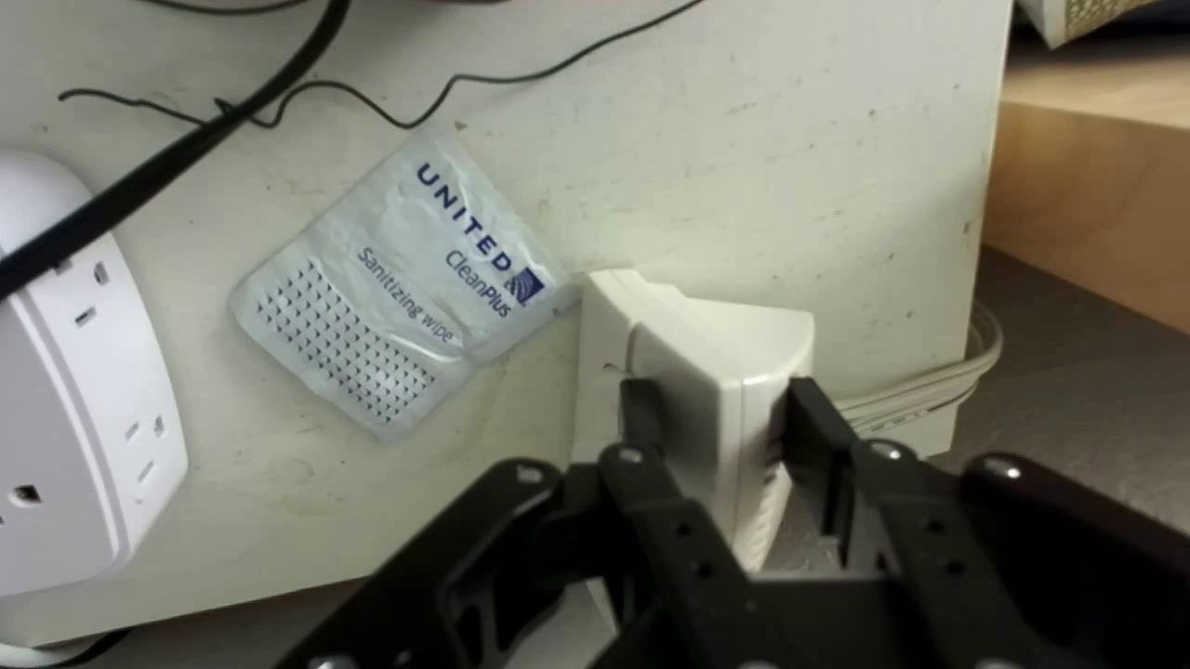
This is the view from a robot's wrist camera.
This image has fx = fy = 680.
If you traced a finger across the picture starting from its right side, would it hit the white power strip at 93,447 after the sanitizing wipe packet at 415,282?
Answer: Yes
Ranked by vertical place in the image, with rank 1 nearest the top edge, which of the sanitizing wipe packet at 415,282 or the white power strip has the higher-numbered rank?
Answer: The white power strip
After a horizontal flip of the picture, would the white power strip sit further to the left or right than the sanitizing wipe packet at 415,282?
Answer: Right
If a banner gradually covered the image from the top down, which of the white power strip or the sanitizing wipe packet at 415,282 would be hidden first?
Answer: The sanitizing wipe packet
